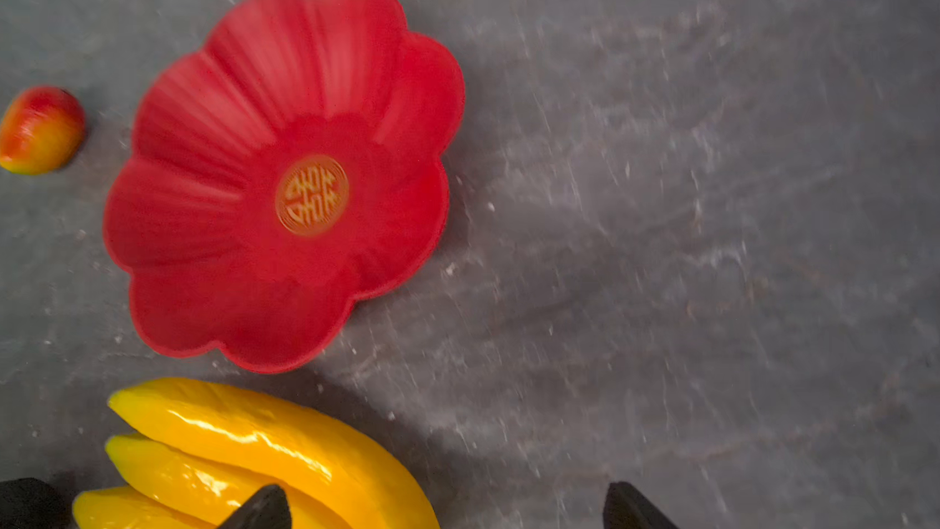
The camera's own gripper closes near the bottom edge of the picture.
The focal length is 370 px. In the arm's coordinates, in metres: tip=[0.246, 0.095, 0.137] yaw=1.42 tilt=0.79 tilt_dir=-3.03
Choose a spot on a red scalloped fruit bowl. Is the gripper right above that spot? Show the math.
Red scalloped fruit bowl: at (276, 212)
Where the gripper would land: (499, 459)
Error right in the picture ≈ -0.162 m
Error up in the picture ≈ 0.163 m
Picture right, in the arm's axes = (cos(yaw), sin(yaw)) = (cos(1.42), sin(1.42)) = (0.150, 0.989)
Picture up, in the arm's axes = (-sin(yaw), cos(yaw)) = (-0.989, 0.150)
Move = error right × picture right + error up × picture up = -0.162 × (0.150, 0.989) + 0.163 × (-0.989, 0.150) = (-0.186, -0.136) m
Goal = tip + move = (0.246, 0.095) + (-0.186, -0.136) = (0.060, -0.041) m
Length of the move = √((-0.186)² + (-0.136)²) = 0.230 m
Lined up (within 0.02 m)? 0.230 ≥ 0.02, so no
